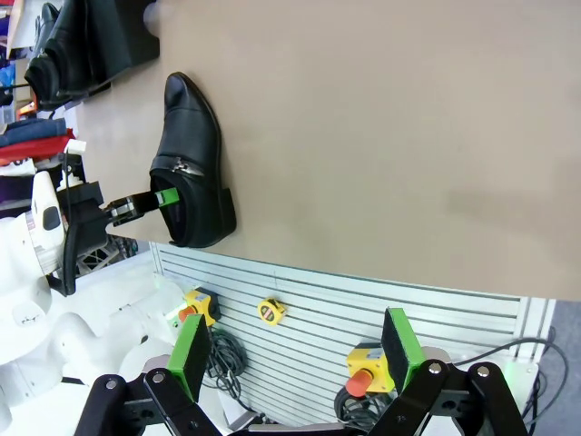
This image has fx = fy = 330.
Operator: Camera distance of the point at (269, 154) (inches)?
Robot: Estimated at 17.1 in.
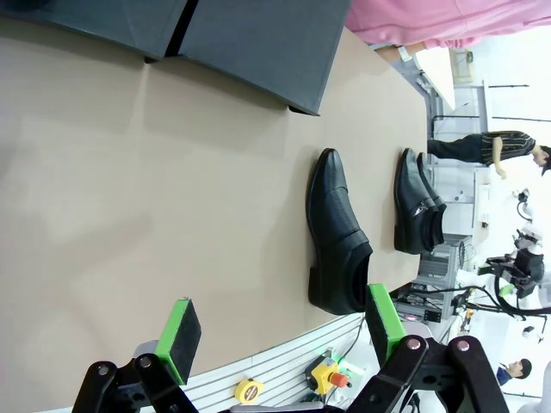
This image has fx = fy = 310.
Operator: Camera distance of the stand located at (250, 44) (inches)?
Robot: Estimated at 11.8 in.
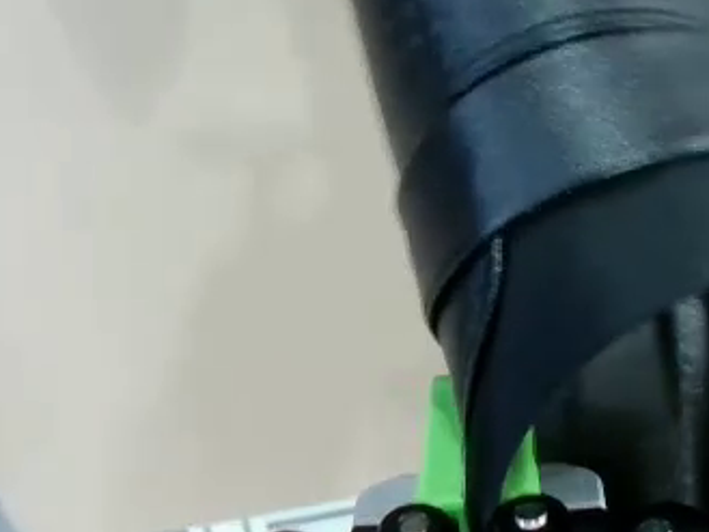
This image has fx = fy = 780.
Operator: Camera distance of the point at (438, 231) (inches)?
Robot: Estimated at 4.4 in.
